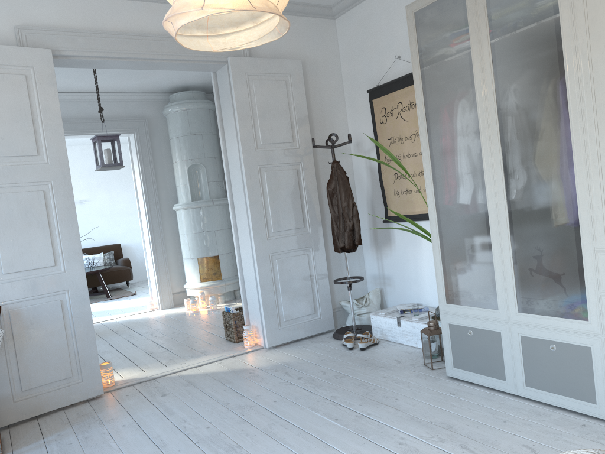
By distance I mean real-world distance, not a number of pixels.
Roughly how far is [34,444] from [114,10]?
288cm

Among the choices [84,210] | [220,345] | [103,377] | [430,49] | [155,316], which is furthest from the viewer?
[84,210]

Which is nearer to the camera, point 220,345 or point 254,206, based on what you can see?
point 254,206

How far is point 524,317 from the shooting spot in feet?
8.56

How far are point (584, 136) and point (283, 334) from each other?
2.77 metres

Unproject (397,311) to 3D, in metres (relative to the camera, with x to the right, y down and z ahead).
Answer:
(0.75, 0.59, 4.13)

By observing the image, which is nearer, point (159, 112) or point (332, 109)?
point (332, 109)

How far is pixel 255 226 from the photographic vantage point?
13.7 feet

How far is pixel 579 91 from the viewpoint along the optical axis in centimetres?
222

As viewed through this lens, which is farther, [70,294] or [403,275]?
[403,275]

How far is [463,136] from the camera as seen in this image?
525cm

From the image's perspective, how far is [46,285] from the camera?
3.37 metres

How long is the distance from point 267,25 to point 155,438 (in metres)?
2.22

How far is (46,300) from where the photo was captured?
11.1 ft

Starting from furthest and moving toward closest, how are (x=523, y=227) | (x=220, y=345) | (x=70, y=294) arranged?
(x=523, y=227)
(x=220, y=345)
(x=70, y=294)

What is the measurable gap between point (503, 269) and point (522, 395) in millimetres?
653

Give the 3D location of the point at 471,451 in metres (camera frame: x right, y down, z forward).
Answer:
(0.72, 0.91, 2.22)

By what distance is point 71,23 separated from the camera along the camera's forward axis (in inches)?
141

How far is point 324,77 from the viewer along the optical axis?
4660mm

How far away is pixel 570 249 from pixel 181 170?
4513 millimetres

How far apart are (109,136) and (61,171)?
1.64 metres

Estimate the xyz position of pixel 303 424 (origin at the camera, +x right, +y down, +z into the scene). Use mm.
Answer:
(8, 975, 2726)

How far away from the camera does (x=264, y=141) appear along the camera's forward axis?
167 inches
